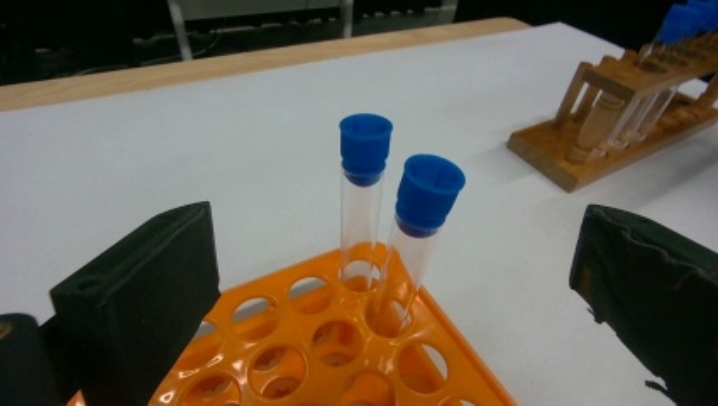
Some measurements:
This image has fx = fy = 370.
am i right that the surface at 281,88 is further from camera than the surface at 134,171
yes

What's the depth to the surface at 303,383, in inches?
4.8

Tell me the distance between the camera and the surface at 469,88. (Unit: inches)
15.6

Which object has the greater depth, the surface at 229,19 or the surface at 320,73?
surface at 229,19

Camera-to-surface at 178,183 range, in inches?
10.1

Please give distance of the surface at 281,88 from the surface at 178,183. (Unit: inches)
6.1

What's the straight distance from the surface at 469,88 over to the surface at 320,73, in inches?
6.4

